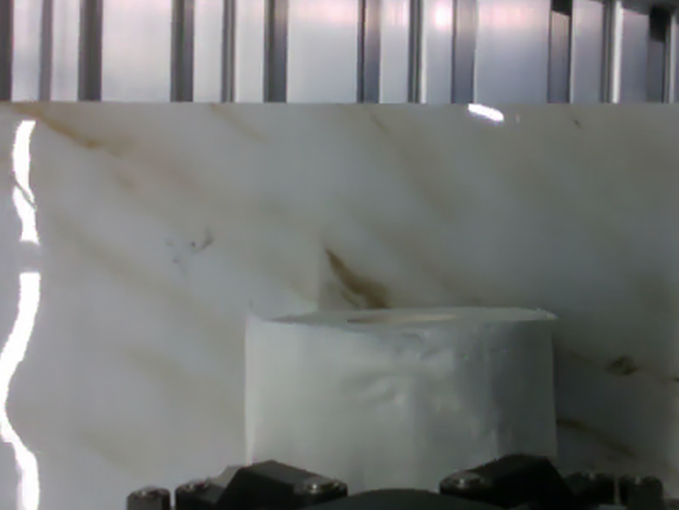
If you stretched a string from point (x=669, y=149) straight to point (x=170, y=387), how long would it be? approx. 23.0 cm
Work out how far point (x=593, y=107) is from the camera's viewpoint. approx. 30.7 cm
How far does point (x=121, y=488) lie from the point of view of this shot? approx. 33.4 cm
Does point (x=425, y=395) appear deeper in the image than point (x=669, y=149)? (Y/N) N
How far apart, point to point, are point (x=425, y=395) and point (x=593, y=107)? approx. 16.6 cm
How far does the camera sit from point (x=77, y=288)? approx. 33.7 cm
How far back from the lens is point (x=170, y=387)? approx. 33.1 cm
